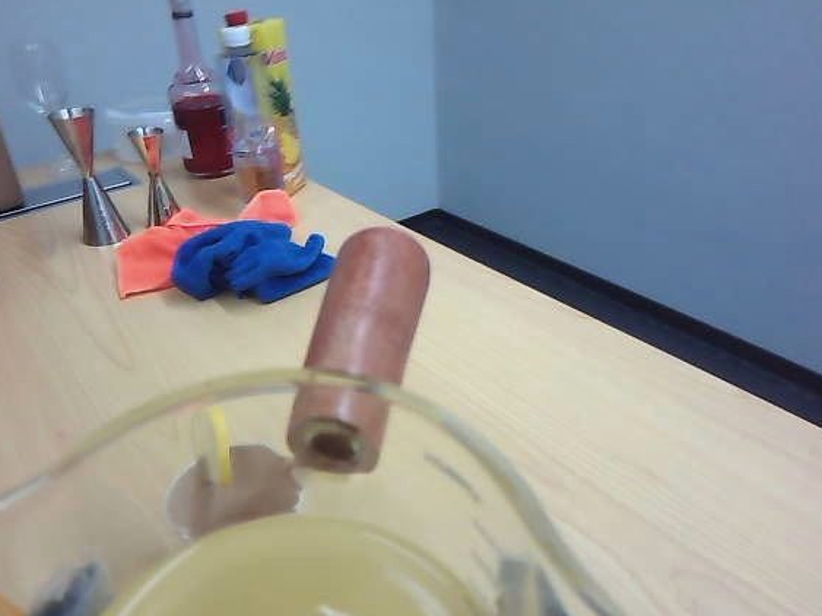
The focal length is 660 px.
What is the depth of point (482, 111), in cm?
228.3
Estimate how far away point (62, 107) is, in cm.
110.6
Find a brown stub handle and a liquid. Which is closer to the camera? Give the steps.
Brown stub handle: pixel (375, 291), depth: about 10.8 cm
Liquid: pixel (197, 114), depth: about 101.0 cm
Comparison: 10.8 < 101.0
Closer to the camera: brown stub handle
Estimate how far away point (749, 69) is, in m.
1.508
